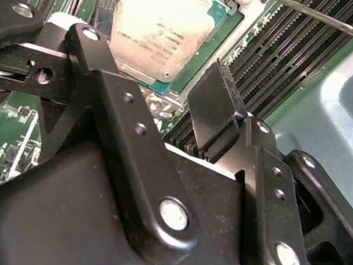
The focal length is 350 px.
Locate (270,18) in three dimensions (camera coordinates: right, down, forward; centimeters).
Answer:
(4.4, -5.4, 16.6)

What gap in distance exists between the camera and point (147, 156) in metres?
0.077

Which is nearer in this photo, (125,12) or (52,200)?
(52,200)

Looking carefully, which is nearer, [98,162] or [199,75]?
[98,162]

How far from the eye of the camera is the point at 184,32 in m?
0.155

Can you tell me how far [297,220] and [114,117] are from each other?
53 millimetres

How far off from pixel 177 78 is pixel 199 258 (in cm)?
11.9

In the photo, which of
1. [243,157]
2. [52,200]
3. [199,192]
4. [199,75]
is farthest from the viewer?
[199,75]

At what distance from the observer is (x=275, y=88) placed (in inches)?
7.53

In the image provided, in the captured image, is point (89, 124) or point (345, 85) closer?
point (89, 124)

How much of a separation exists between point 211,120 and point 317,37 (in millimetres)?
74

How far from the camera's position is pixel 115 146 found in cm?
7.6

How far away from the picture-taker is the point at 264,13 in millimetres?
164

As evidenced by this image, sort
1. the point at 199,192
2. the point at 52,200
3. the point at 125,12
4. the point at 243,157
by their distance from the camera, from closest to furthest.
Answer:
1. the point at 52,200
2. the point at 199,192
3. the point at 243,157
4. the point at 125,12

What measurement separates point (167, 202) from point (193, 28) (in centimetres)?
10.4

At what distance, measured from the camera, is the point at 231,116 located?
0.434 feet

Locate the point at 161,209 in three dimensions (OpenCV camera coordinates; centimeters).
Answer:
(-0.3, 1.4, 6.8)

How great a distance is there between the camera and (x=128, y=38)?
0.507 feet

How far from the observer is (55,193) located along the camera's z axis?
0.065m

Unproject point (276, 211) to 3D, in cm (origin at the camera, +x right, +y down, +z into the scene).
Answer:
(2.4, 1.9, 9.1)

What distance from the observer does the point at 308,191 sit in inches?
4.91

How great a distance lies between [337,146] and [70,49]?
13.1cm

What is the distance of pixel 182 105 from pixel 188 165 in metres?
0.102
